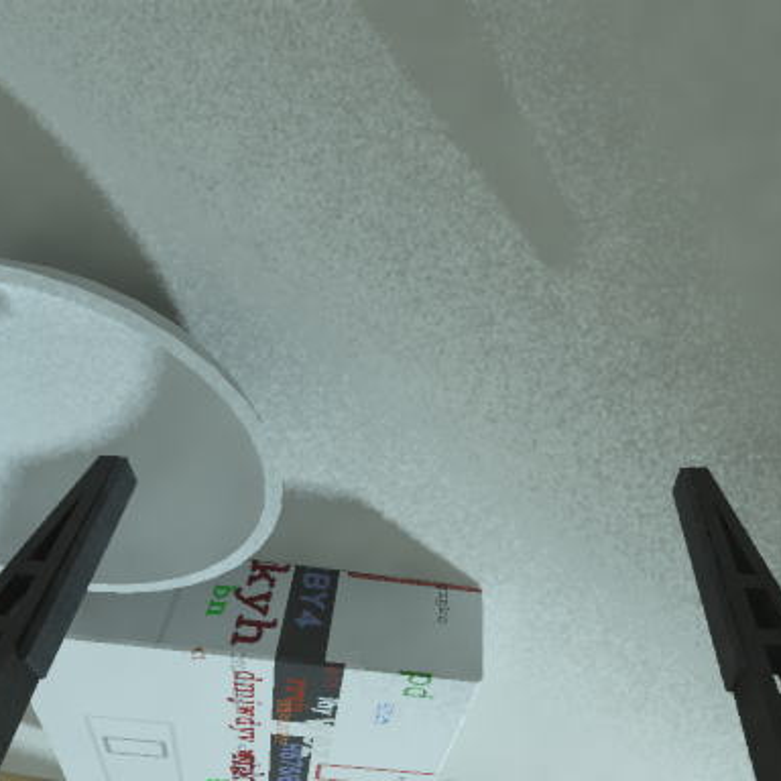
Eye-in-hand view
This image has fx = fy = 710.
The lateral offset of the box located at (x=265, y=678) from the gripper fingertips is 35 mm left.
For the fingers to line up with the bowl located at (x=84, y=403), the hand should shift 62 mm left.
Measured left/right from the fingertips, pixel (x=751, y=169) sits 53 mm right.
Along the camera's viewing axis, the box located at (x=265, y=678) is 163 mm out.
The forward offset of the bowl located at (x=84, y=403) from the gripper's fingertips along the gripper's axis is 16 mm.
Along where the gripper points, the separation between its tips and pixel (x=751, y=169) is 20 mm.
